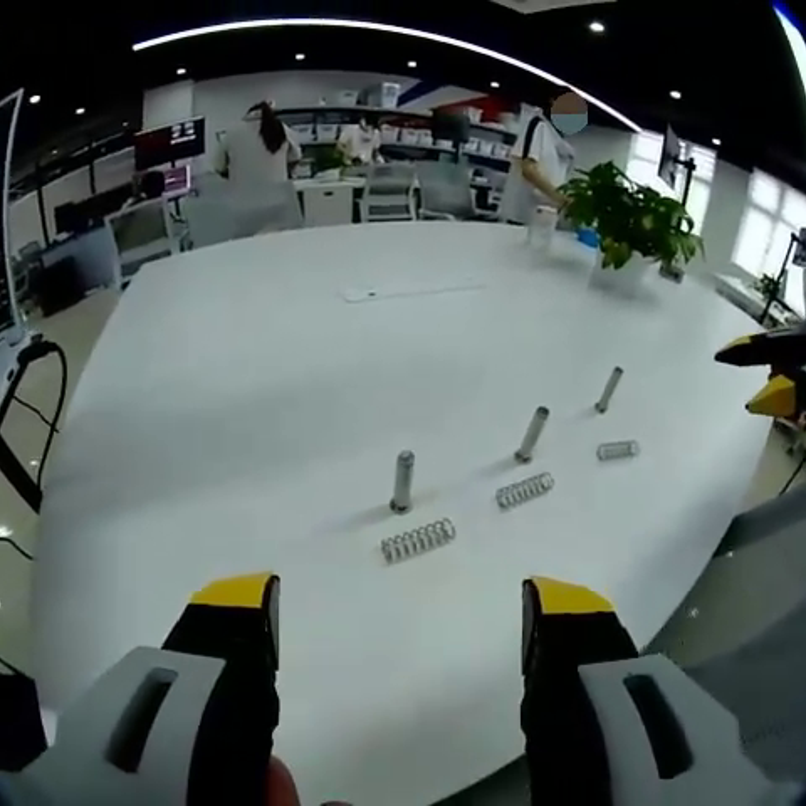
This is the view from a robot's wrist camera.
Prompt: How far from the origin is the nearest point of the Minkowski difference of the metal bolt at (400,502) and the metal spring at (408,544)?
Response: 1.8 cm

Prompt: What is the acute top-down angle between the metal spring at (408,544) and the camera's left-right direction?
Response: 26 deg

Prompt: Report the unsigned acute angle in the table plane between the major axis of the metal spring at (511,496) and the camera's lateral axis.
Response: 22 deg

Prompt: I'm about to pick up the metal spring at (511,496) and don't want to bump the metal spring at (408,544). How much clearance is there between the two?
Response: 4.6 cm

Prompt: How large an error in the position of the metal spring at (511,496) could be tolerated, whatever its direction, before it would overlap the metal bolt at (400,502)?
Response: 7.0 cm

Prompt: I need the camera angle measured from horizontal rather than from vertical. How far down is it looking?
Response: 40 deg

